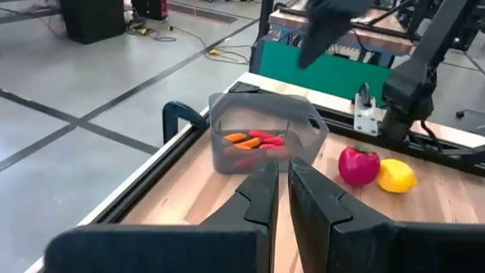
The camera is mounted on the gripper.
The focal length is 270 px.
Considering the gripper fingers open to 10 cm, is the red fruit near (358, 160) narrow enough to fit between them? True or false?
true

For the yellow fruit near (397, 179) to end up horizontally centred in the image, which way sideways does it need to move?
left

So if the yellow fruit near (397, 179) were to go to where the red fruit near (358, 160) is, what's that move in the camera's left/right, up/down and forward/back? Report lengths in cm.
left: 6.7 cm, up: 3.3 cm, back: 0.3 cm

